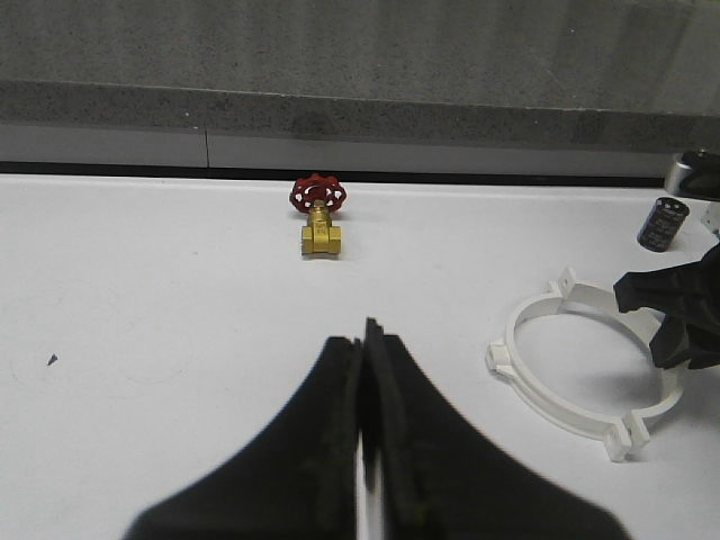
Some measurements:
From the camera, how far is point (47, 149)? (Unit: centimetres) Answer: About 53.7 cm.
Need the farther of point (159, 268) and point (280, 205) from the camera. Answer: Point (280, 205).
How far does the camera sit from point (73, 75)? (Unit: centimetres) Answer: Close to 49.5 cm.
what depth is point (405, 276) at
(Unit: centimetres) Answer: I'd estimate 48.1 cm.
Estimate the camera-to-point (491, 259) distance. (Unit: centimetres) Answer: Estimated at 51.0 cm.
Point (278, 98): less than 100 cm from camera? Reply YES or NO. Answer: YES
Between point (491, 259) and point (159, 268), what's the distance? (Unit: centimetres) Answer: 29.2 cm
